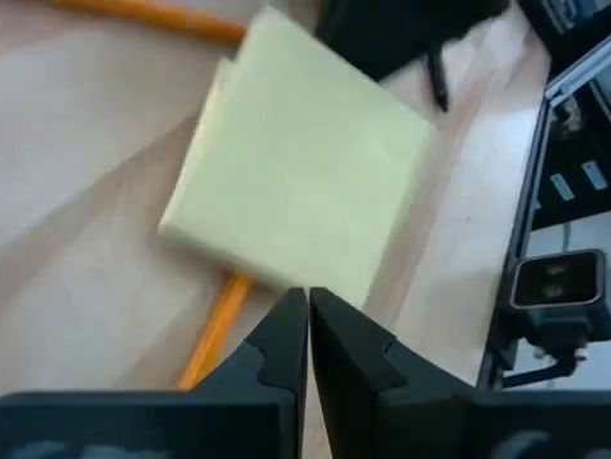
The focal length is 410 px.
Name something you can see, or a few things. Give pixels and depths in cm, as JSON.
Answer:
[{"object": "orange pencil", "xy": [214, 334], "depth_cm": 12.7}]

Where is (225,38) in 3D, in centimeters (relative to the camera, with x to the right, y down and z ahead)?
(-3.4, -8.1, 17.3)

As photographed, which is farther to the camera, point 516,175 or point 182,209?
point 516,175

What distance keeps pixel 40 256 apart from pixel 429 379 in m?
0.099

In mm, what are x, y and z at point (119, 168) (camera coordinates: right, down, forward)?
(-59, -19, 125)

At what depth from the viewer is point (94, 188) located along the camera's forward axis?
0.388 feet

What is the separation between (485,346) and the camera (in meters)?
0.235

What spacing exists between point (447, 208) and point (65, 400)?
245mm

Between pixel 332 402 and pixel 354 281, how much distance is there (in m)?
0.069

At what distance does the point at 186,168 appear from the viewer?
0.407 ft

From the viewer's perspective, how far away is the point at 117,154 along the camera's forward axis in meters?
0.126

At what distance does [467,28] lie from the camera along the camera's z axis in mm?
153

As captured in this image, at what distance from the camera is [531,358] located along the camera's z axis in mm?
237

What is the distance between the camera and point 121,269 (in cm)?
11.7

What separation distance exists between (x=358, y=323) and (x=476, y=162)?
252 mm

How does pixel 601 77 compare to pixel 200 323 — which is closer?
pixel 200 323

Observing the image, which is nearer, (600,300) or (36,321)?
(36,321)

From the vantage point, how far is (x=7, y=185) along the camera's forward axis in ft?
0.337
